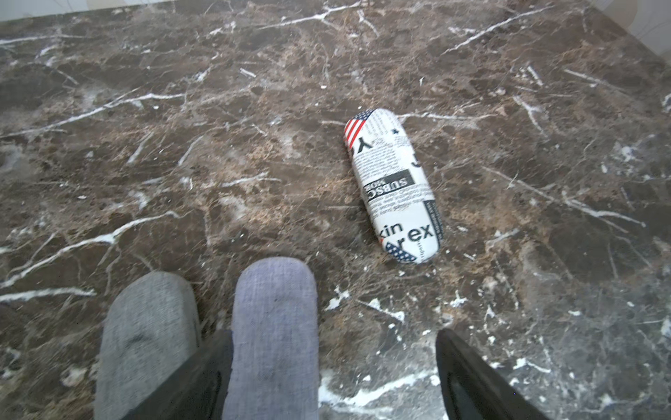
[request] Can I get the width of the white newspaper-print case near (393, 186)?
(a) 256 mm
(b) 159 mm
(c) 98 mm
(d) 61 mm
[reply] d
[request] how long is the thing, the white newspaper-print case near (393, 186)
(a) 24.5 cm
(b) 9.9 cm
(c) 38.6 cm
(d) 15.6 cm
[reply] d
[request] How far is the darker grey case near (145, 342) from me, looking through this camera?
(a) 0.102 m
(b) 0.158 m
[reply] b
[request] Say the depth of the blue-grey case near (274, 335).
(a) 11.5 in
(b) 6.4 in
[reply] b
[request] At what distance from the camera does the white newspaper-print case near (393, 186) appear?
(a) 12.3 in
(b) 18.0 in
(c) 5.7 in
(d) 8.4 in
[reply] d
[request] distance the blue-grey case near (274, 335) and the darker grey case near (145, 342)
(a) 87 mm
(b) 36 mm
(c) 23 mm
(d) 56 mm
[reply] a
